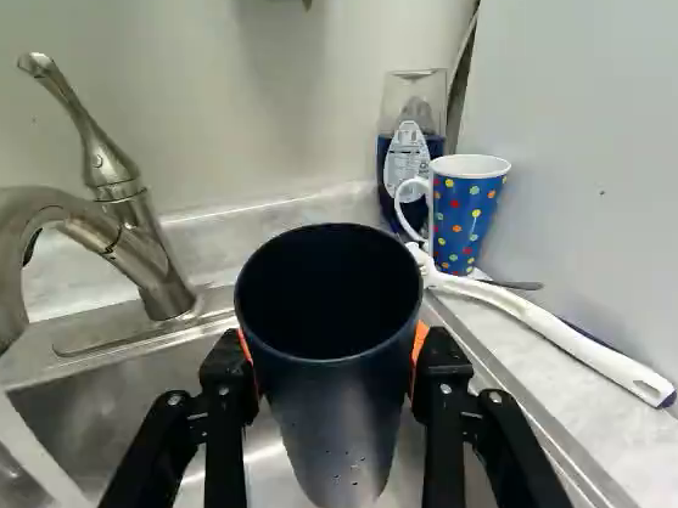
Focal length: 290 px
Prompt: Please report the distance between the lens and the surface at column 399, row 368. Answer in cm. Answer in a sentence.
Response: The camera is separated from the surface at column 399, row 368 by 10.7 cm.

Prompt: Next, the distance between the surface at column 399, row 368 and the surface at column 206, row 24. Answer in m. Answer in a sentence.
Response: The distance from the surface at column 399, row 368 to the surface at column 206, row 24 is 0.397 m.

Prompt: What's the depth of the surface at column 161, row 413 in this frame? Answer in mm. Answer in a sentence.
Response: The distance between the lens and the surface at column 161, row 413 is 110 mm.

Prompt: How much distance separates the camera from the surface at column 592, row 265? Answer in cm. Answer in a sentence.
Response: The surface at column 592, row 265 appears at a camera distance of 27.9 cm.

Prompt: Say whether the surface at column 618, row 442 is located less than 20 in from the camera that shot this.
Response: Yes

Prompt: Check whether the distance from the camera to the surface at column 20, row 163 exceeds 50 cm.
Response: No

